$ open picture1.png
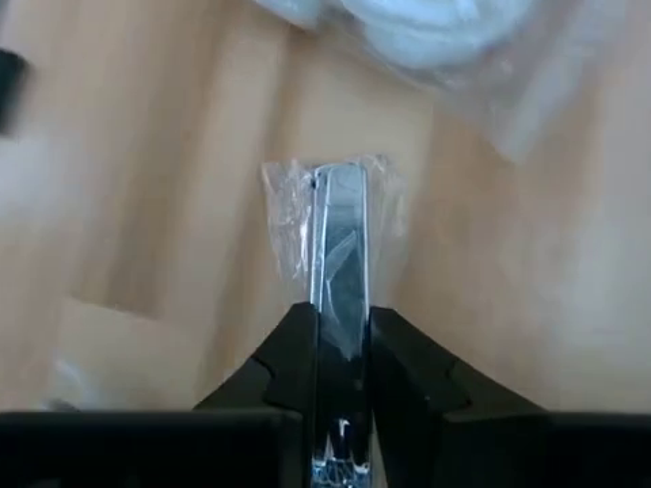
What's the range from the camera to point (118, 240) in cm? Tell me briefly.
Point (118, 240) appears at a camera distance of 11.1 cm.

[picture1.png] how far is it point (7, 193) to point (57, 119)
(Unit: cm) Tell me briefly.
The distance separating point (7, 193) and point (57, 119) is roughly 2.4 cm.

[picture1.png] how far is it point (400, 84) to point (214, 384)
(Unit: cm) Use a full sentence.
A string stretched from point (400, 84) to point (214, 384) would measure 8.5 cm.

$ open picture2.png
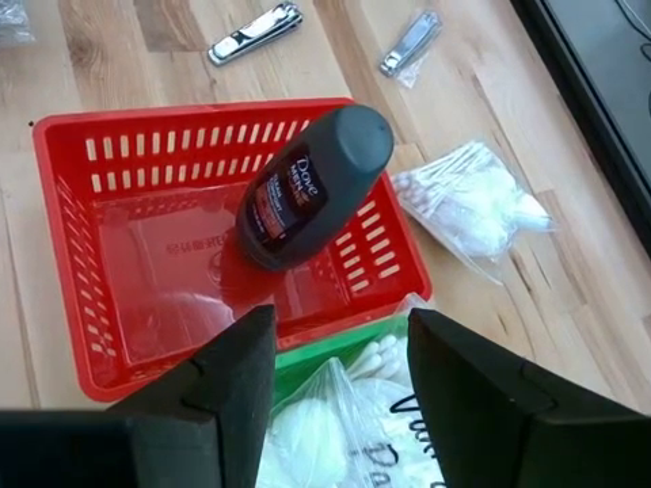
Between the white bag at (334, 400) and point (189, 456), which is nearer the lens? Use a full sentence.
Of point (189, 456) and the white bag at (334, 400), the lower depth value goes to point (189, 456).

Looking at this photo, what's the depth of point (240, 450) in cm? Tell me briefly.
Point (240, 450) is at a depth of 7.2 cm.

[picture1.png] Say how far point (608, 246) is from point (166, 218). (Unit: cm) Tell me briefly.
From point (608, 246) to point (166, 218) it is 10.5 cm.

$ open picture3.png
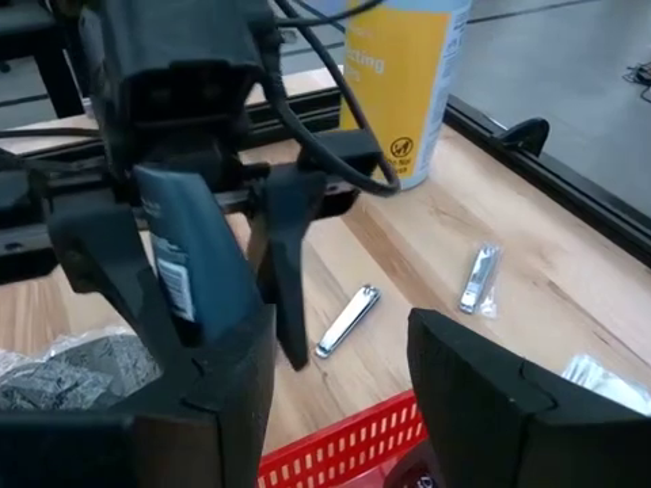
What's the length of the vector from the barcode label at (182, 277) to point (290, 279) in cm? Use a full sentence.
The real-world distance between the barcode label at (182, 277) and point (290, 279) is approximately 4.4 cm.

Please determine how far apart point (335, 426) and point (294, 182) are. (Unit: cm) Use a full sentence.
A straight line from point (335, 426) to point (294, 182) would be 13.9 cm long.

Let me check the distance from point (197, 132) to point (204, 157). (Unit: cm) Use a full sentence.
The actual distance between point (197, 132) and point (204, 157) is close to 1.1 cm.

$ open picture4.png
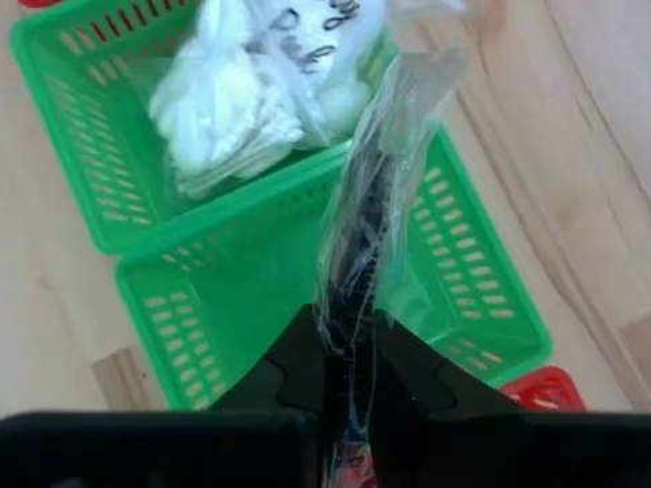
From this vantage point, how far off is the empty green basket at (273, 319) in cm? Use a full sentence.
From where the picture was taken, the empty green basket at (273, 319) is about 23.2 cm away.

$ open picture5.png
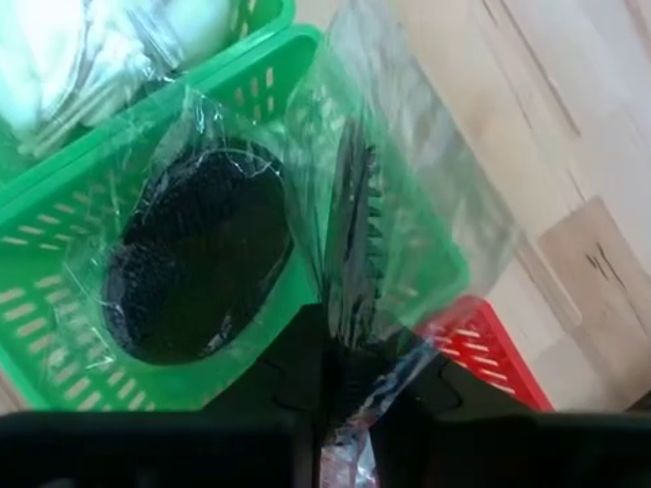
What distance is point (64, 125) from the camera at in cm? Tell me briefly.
Point (64, 125) is at a depth of 16.1 cm.

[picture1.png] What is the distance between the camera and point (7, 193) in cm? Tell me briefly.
Along the camera's viewing axis, point (7, 193) is 11.5 cm out.

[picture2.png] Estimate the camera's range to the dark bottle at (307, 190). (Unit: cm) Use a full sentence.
The distance between the lens and the dark bottle at (307, 190) is 17.0 cm.

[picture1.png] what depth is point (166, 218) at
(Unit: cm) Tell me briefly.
Point (166, 218) sits 11.0 cm from the camera.

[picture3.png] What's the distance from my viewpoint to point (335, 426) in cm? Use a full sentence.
Relative to the camera, point (335, 426) sits at a depth of 24.2 cm.

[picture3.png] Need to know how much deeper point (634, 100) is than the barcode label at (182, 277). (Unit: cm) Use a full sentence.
From the viewpoint, point (634, 100) is farther than the barcode label at (182, 277) by approximately 247.3 cm.

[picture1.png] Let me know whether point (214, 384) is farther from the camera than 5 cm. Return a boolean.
true

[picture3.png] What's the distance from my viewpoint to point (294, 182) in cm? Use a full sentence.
From where the picture was taken, point (294, 182) is about 18.6 cm away.

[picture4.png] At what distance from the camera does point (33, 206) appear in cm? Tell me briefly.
The range from the camera to point (33, 206) is 23.1 cm.

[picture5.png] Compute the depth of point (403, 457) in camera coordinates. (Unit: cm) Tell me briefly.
Measured from the camera, point (403, 457) is 7.1 cm away.

